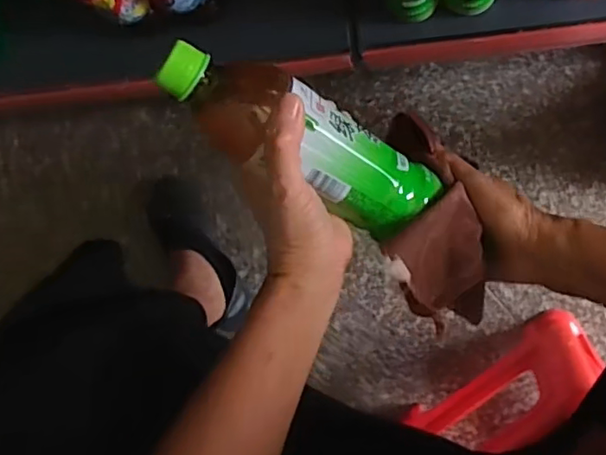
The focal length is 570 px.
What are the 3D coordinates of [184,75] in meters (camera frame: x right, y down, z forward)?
(-0.064, -0.088, 0.342)

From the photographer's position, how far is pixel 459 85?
31.69 inches

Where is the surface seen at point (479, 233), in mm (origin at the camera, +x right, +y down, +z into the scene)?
(125, 4, 384)

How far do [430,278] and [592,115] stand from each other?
53.0 centimetres

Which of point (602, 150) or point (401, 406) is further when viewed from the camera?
point (401, 406)

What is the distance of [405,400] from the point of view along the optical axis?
0.822 metres

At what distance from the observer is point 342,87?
0.876 metres

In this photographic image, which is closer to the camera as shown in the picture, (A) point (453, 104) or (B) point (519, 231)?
(B) point (519, 231)

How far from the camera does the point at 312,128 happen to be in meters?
0.353

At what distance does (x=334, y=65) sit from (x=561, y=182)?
36.3cm

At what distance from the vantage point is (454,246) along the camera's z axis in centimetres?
38.4

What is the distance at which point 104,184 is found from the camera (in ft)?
3.323

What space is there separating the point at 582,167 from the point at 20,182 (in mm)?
920

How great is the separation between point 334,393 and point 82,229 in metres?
0.492

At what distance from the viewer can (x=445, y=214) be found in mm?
382

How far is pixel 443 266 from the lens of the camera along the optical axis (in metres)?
0.386

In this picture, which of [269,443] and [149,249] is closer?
[269,443]

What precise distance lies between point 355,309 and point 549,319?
0.932 feet

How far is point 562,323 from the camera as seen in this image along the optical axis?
73.7 centimetres

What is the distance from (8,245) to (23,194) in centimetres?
8.7

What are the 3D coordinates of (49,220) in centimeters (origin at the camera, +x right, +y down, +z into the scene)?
(-39.6, -1.8, 104.8)

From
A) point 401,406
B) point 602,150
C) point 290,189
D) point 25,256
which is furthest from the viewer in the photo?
point 25,256

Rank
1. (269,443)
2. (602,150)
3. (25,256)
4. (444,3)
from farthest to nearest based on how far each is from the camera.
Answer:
1. (25,256)
2. (602,150)
3. (444,3)
4. (269,443)
